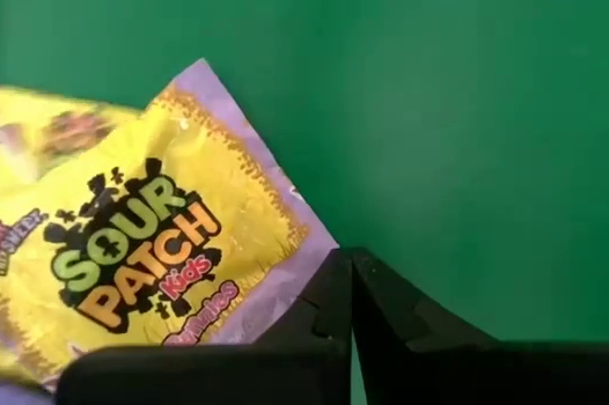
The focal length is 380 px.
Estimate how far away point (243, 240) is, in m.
0.11
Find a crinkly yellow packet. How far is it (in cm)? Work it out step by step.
Position in the image: (162, 243)
Opposite edges: (8, 342), (277, 167)
Size in the image = sqrt((277 - 8)^2 + (342 - 167)^2) = 321 px
Physical size ≈ 8.6 cm
Depth = focal length * physical size / size in the image = 380 * 8.6 / 321 = 10.2 cm
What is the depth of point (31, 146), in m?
0.10
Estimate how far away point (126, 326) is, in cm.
10.4
